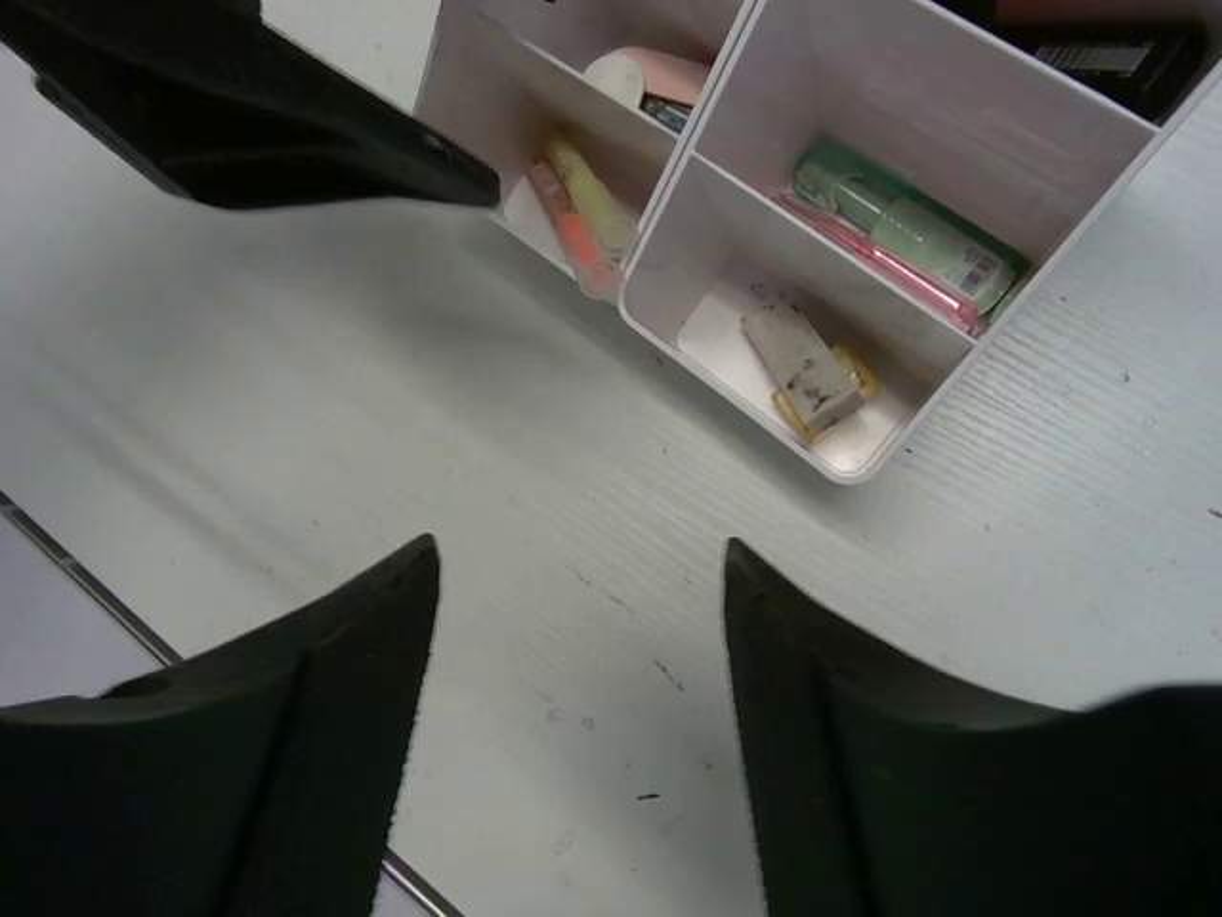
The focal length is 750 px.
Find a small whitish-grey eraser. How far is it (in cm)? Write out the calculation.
Location: (816, 383)
Endpoints: (776, 379), (827, 345)
Size in the image = √((827 - 776)² + (379 - 345)²) = 61 px
Physical size ≈ 2.0 cm
Distance from the camera = focal length × physical size / size in the image = 750 × 2.0 / 61 = 24.6 cm
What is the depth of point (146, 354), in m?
0.384
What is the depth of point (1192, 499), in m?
0.246
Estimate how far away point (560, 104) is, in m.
0.261
